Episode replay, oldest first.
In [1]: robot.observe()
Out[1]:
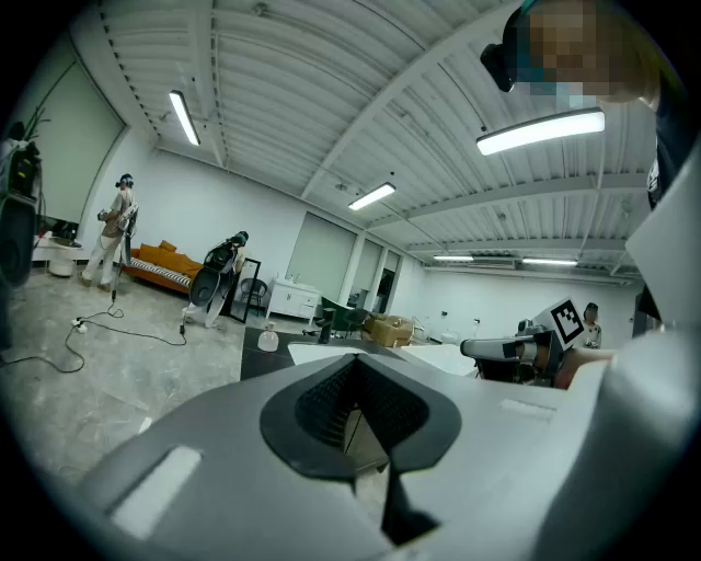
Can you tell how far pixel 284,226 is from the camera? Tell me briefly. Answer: Around 3.42 m.
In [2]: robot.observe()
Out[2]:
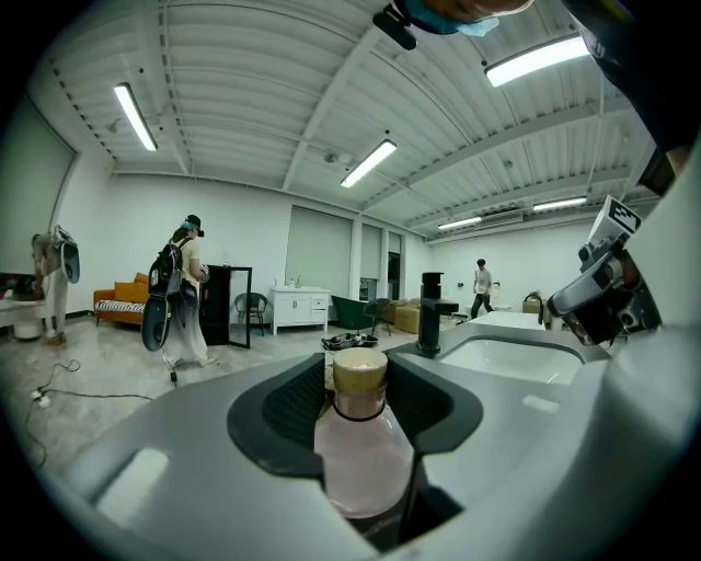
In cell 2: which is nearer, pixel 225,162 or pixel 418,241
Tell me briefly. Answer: Pixel 225,162 is the nearer one.
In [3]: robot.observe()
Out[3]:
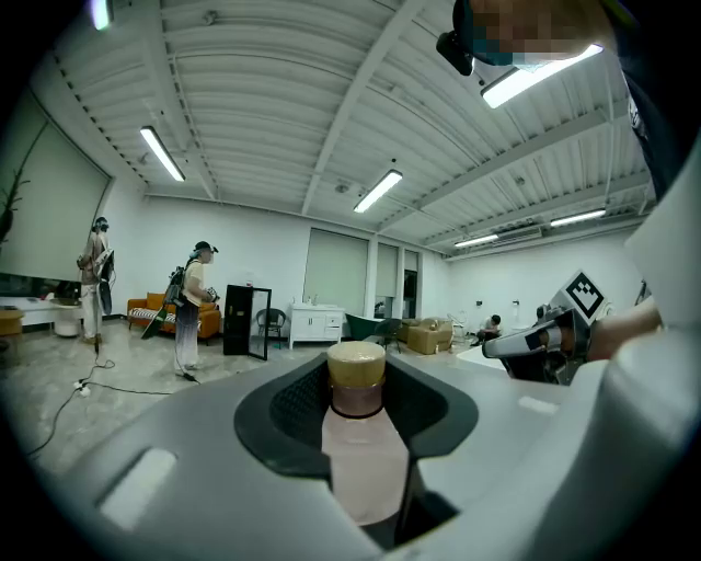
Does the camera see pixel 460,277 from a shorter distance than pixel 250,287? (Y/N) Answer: N
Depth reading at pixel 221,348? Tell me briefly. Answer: It's 2.09 m away.
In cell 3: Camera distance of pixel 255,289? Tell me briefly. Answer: About 2.17 m from the camera.
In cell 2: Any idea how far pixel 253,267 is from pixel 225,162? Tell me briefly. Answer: About 1.92 m.
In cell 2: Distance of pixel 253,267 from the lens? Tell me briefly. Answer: About 2.69 m from the camera.
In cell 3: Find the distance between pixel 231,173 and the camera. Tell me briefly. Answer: Estimated at 2.10 m.
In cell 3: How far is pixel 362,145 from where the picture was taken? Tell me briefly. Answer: The depth is 1.69 m.
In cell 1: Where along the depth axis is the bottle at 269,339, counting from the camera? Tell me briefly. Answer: Estimated at 0.55 m.
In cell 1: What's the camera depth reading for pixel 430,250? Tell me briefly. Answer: 4.30 m from the camera.
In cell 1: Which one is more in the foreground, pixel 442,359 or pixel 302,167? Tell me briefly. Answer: Closer: pixel 442,359
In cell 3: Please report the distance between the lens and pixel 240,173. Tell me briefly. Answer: Around 2.13 m.
